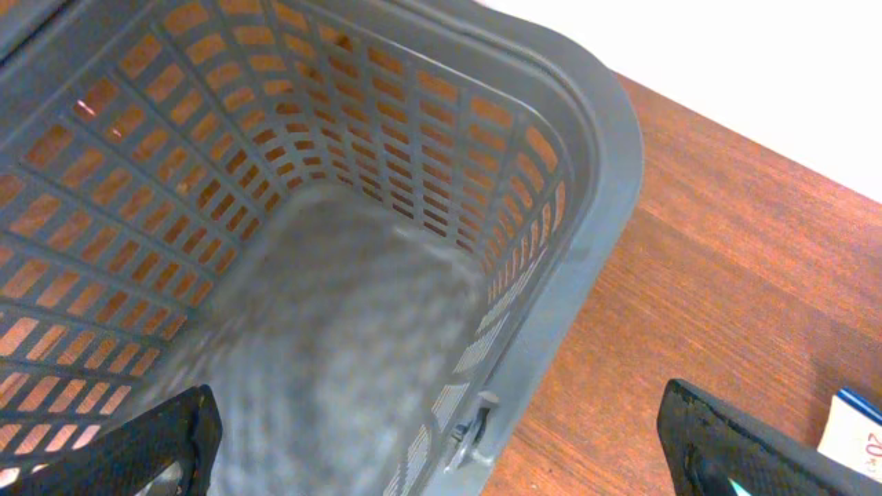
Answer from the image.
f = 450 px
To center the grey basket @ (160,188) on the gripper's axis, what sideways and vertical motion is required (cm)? Left 20.4 cm, down 2.9 cm
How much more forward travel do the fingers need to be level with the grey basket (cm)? About 23.6 cm
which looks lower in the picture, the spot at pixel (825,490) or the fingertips The spot at pixel (825,490)
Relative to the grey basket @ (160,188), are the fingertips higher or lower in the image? Lower
